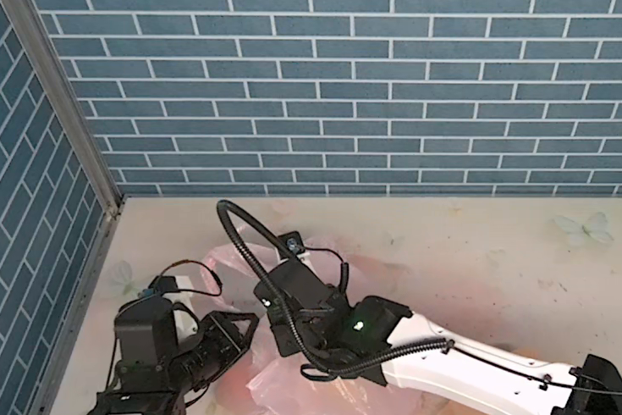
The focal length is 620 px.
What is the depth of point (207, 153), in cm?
118.8
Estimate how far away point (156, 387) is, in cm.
67.6
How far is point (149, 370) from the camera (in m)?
0.67
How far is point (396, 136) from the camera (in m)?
1.16
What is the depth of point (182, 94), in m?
1.09
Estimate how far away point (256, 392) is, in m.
0.79
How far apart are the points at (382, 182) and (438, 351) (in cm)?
71.6
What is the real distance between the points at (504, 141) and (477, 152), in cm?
5.6
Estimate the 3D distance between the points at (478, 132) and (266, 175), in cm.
42.2
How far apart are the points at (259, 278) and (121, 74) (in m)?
0.63
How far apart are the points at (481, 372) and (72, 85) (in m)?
0.90
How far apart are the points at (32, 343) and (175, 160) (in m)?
0.41
